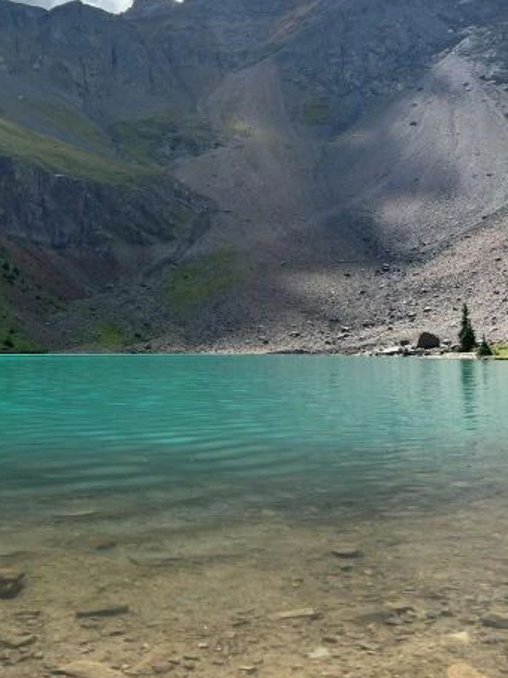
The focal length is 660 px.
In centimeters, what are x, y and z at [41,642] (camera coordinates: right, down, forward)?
(-292, 412, 932)

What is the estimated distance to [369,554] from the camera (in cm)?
1350

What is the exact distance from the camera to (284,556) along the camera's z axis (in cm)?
1334

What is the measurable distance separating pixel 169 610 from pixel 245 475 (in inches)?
462

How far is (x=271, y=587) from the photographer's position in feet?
38.0

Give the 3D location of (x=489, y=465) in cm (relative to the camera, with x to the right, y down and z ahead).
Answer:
(835, 445, 2476)

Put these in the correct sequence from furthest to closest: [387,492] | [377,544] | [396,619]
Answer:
[387,492]
[377,544]
[396,619]

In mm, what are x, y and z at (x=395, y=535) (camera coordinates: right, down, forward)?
(2998, 4186, 14924)

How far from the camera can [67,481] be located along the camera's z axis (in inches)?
824

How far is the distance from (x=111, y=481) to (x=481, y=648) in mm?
13761

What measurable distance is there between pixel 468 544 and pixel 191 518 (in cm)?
621

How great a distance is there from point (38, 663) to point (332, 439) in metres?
23.3

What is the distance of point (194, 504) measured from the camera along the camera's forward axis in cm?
1793

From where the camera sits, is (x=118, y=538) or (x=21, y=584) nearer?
(x=21, y=584)

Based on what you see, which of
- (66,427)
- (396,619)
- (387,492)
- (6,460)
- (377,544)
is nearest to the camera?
(396,619)

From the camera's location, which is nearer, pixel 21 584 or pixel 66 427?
pixel 21 584

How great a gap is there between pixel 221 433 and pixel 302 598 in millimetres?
21694

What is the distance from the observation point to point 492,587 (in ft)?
38.4

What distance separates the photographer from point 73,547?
542 inches

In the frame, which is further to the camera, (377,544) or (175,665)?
(377,544)

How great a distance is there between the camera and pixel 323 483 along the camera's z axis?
826 inches

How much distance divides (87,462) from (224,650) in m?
16.5

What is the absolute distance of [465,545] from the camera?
14.2 m
